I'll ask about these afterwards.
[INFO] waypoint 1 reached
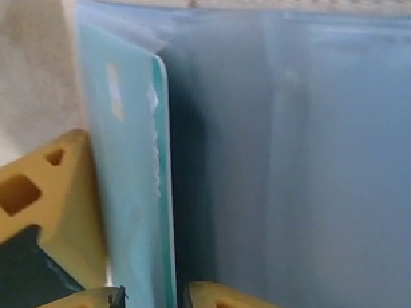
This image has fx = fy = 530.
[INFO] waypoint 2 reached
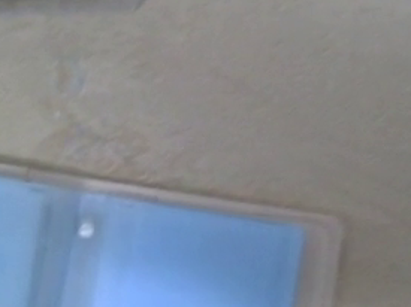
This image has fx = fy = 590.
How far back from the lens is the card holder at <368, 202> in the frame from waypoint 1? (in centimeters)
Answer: The card holder at <368, 202> in the frame from waypoint 1 lies at roughly 7.9 cm from the camera.
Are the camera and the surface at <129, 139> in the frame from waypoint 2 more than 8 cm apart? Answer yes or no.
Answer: Yes
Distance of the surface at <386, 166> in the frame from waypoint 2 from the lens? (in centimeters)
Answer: The surface at <386, 166> in the frame from waypoint 2 is at a depth of 18.5 cm.
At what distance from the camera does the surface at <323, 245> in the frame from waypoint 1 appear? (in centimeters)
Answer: In camera coordinates, the surface at <323, 245> in the frame from waypoint 1 has a depth of 8.9 cm.
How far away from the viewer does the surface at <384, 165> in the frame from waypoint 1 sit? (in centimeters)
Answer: The depth at the surface at <384, 165> in the frame from waypoint 1 is 7.5 cm.
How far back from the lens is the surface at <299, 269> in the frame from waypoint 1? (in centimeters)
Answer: The camera is separated from the surface at <299, 269> in the frame from waypoint 1 by 9.6 cm.
